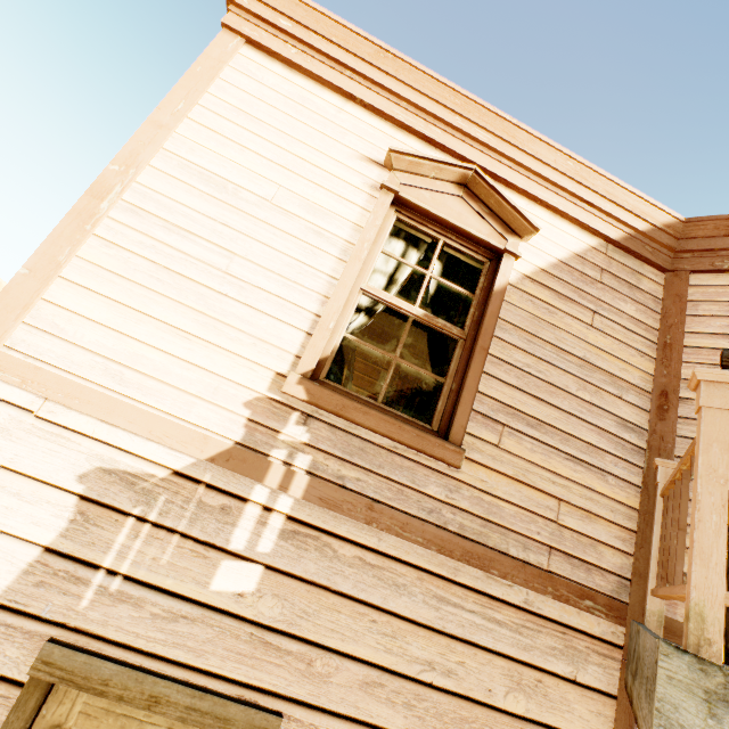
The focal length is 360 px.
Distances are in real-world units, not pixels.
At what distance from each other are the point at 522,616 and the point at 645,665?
802 mm

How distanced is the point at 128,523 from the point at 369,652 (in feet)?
4.99

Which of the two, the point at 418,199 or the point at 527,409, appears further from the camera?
the point at 418,199

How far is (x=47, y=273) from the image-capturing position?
2152 mm

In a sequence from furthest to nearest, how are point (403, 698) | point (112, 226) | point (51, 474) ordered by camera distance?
point (112, 226), point (403, 698), point (51, 474)

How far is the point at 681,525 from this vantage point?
75.1 inches

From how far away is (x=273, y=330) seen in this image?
2.42 meters

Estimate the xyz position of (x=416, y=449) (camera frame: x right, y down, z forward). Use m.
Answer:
(0.34, 0.56, 2.39)

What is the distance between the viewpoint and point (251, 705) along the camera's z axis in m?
1.86

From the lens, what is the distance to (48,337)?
2.09 meters

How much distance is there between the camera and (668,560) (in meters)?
2.06

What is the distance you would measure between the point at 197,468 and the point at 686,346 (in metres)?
3.91

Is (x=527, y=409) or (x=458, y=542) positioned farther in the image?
(x=527, y=409)

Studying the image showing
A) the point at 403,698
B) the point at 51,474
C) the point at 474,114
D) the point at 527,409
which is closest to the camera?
the point at 51,474

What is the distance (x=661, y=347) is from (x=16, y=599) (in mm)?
4662

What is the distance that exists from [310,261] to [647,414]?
117 inches

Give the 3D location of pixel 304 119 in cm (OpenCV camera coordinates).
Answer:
(-48, -197, 292)

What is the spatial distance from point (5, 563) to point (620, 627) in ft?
12.0

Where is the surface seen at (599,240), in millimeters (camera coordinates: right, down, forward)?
(2180, -1146, 3379)

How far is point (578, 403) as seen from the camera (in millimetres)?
2855

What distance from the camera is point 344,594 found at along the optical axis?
2.12 metres

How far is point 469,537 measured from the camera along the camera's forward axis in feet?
7.82
